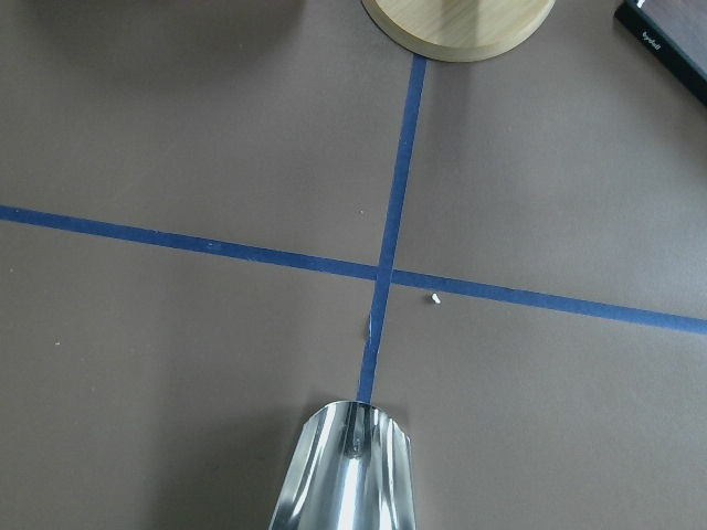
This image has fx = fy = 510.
sensor-to-spot at pixel <444, 210> distance: 36 cm.
the spot at pixel <261, 209> distance to camera: 36 cm.
depth reading for the spot at pixel <655, 421>: 35 cm.
the spot at pixel <91, 209> depth estimate: 36 cm.
camera-to-spot at pixel <48, 157> distance: 36 cm.
